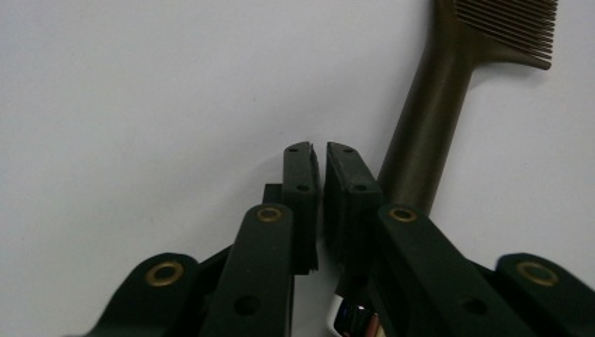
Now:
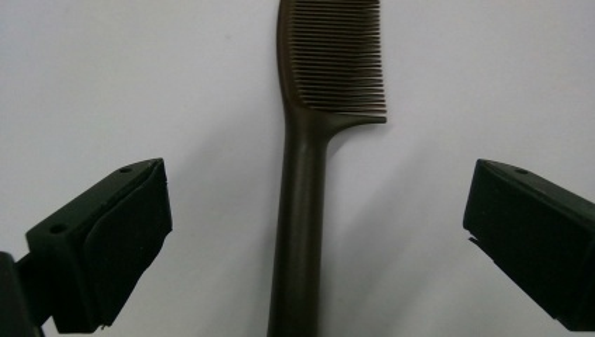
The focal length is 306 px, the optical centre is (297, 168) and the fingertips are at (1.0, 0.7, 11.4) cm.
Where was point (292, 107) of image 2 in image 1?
[443, 14]
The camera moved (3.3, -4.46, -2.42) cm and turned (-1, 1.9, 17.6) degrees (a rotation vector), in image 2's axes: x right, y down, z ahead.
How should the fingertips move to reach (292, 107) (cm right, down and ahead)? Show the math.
Match in image 1: (443, 14)
Lens distortion: small
Corrected for the turn = (443, 14) rotated by (1, -1.9, -17.6) degrees = (379, -26)
Parallax in y = -26 − 107 = -133 px
Pixels from centre = -26 − 168 = -194 px
Depth = (focal length × move down − pixels from centre × move ahead) / parallax = (306 × (-4.46) − (-194) × (-2.42)) / (-133) = (-1364.76 − 469.48) / (-133) = -1834.24 / (-133) = 13.8 cm
Right of the camera = (x − centre x) × depth / focal length = (292 − 297) × 13.8 / 306 = -0.2 cm
Down from the camera = (y − centre y) × depth / focal length = (107 − 168) × 13.8 / 306 = -2.8 cm
Offset = (right, down, depth) − fingertips = (-0.2, -2.8, 13.8) − (1.0, 0.7, 11.4) = (-1.2, -3.5, 2.4) cm
Would the fingertips close on that exact spot? no
